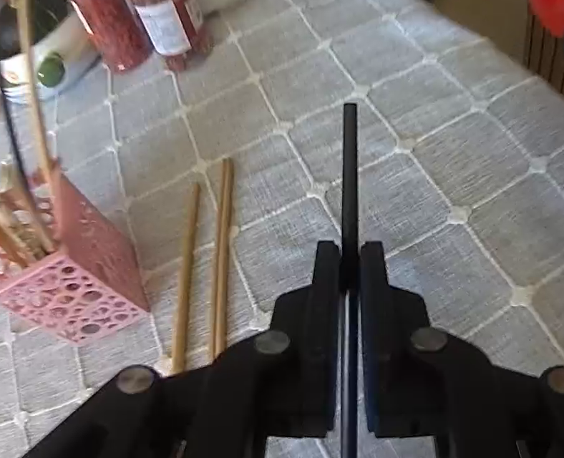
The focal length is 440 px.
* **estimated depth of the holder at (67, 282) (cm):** 23.7
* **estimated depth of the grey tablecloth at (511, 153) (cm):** 28.1
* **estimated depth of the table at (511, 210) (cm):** 26.2
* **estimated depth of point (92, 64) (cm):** 45.5
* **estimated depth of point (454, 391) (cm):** 7.0
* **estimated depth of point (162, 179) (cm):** 35.5
